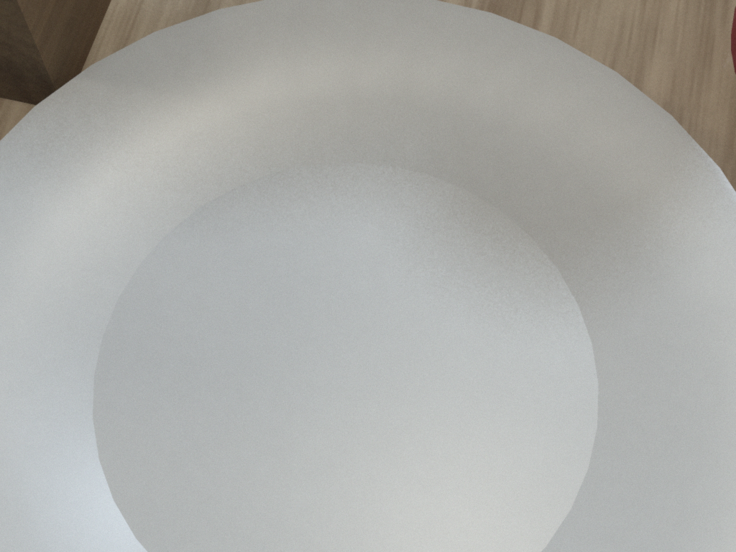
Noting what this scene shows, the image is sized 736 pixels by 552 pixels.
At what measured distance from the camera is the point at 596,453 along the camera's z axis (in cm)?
28.8

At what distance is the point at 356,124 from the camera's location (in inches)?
12.80

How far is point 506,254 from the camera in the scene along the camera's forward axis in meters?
0.31

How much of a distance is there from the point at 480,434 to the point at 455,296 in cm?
3.7

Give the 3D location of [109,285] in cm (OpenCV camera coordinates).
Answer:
(-6.7, 0.2, 30.7)

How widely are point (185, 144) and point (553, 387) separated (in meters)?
0.12

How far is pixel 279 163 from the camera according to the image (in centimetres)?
32.3

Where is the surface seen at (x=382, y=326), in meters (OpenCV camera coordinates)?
(0.004, 0.013, 0.303)

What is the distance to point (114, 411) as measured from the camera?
0.29 meters

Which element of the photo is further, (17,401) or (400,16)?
(400,16)

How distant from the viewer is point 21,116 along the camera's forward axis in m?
0.34

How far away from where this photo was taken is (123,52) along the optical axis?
0.32 meters

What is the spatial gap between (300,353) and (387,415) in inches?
1.06

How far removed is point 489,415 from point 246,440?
0.06 meters

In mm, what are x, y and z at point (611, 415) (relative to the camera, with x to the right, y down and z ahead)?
(60, 34, 292)

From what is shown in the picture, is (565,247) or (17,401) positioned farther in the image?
(565,247)

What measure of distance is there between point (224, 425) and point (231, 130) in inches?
3.22

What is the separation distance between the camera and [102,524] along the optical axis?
0.28 metres

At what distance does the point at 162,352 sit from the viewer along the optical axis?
0.987 ft
